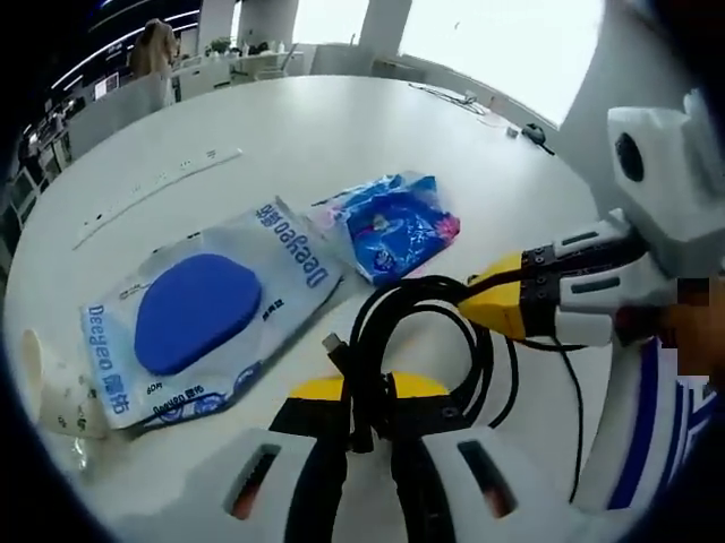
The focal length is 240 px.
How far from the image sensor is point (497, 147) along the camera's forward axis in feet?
1.79

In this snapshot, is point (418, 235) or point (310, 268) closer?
point (310, 268)

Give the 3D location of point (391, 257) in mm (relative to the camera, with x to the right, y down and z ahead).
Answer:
(18, -10, 191)

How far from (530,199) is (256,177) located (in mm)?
468

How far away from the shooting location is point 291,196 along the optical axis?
23.0 cm

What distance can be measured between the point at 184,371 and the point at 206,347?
0.083ft

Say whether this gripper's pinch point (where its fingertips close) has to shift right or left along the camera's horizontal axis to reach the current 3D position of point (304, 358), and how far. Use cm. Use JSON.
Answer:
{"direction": "left", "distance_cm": 3.9}

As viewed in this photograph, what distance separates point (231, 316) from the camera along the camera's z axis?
13.3 centimetres

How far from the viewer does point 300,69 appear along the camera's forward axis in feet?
7.33

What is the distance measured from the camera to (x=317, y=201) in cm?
23.2

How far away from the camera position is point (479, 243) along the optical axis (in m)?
0.25

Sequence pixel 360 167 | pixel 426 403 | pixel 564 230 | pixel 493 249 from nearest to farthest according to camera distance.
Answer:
pixel 426 403
pixel 493 249
pixel 360 167
pixel 564 230

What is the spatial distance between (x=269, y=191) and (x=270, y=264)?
4.32 inches

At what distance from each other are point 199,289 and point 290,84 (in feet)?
2.53

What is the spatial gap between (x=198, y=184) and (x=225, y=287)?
17.0 cm

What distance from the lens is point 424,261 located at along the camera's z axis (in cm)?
21.2

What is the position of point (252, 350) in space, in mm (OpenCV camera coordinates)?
(-72, 50, 129)

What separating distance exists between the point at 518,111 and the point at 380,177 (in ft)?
6.61

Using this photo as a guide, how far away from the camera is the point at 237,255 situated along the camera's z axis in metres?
0.16

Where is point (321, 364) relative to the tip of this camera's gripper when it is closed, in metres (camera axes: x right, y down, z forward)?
(-0.028, 0.011, 0.018)

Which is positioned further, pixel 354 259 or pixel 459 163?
pixel 459 163

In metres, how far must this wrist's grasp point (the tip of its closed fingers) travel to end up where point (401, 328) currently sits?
0.05

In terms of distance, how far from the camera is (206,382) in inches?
4.28

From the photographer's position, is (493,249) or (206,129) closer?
(493,249)

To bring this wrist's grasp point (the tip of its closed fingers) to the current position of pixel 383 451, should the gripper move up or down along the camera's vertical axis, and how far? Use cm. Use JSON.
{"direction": "down", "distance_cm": 6.1}

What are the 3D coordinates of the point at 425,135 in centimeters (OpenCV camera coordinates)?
(11.7, -27.8, 42.9)

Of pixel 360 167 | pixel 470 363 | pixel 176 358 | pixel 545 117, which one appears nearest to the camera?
pixel 176 358
